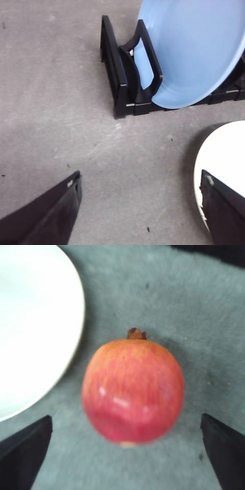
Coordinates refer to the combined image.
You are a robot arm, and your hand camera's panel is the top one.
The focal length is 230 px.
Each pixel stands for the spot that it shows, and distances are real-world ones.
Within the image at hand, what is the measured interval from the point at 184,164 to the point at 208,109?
0.110 meters

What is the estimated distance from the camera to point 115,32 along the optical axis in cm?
42.2

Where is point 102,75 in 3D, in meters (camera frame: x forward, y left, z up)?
(0.374, 0.031, 0.075)

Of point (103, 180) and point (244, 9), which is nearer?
point (244, 9)

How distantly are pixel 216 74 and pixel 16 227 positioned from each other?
0.761 ft

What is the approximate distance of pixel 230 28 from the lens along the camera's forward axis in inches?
9.22

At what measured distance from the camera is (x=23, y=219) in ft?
0.271

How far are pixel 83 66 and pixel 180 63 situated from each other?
0.154m

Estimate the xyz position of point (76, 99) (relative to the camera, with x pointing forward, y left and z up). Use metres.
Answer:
(0.348, 0.068, 0.033)

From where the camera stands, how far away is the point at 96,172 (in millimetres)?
301

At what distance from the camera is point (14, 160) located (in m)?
0.297

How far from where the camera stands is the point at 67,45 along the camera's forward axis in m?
0.394

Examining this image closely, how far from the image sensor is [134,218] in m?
0.279

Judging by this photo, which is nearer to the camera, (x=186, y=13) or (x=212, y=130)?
(x=186, y=13)

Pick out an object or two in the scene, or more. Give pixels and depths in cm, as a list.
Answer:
- rack [119, 81]: 27.4 cm
- blue plate [196, 50]: 29.2 cm

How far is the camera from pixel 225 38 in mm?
241

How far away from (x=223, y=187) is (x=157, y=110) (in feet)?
0.826

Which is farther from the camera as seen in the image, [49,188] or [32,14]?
[32,14]
